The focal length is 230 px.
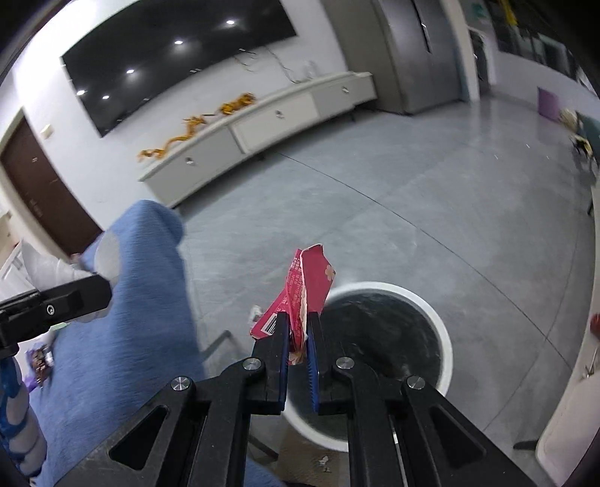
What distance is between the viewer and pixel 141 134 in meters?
1.132

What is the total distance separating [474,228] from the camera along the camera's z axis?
24.92 inches

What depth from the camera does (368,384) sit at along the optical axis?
0.069 meters

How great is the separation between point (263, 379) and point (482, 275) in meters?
0.729

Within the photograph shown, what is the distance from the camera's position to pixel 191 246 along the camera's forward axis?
1129mm

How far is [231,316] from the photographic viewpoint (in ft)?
2.447

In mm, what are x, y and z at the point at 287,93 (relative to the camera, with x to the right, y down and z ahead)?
(-61, -1091, 1218)

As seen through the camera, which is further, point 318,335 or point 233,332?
point 233,332

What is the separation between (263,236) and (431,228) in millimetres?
667

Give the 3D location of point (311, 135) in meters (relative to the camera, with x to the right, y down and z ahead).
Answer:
(0.118, -0.969, 1.589)

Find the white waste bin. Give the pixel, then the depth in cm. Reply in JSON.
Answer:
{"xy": [444, 339], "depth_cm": 25.7}

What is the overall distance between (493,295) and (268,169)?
138.0cm

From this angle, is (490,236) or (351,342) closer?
(351,342)

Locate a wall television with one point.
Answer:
(176, 56)

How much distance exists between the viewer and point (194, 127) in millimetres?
1231

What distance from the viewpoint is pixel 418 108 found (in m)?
1.340

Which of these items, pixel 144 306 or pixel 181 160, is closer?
pixel 144 306

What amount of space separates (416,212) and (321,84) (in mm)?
1204

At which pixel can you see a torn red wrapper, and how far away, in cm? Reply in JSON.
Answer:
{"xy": [303, 295], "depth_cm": 12.9}

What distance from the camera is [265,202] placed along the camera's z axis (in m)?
1.148
